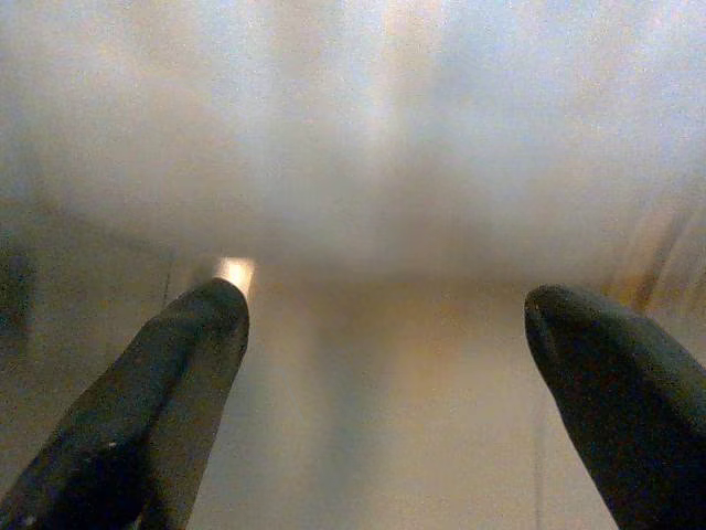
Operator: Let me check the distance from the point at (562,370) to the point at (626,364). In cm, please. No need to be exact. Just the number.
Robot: 2
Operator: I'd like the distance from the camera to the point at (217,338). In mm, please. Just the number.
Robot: 78
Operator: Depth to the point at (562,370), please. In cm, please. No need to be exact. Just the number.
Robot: 8
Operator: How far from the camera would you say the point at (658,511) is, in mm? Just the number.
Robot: 62
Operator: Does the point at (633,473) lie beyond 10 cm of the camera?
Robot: no
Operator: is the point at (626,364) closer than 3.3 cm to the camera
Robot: no
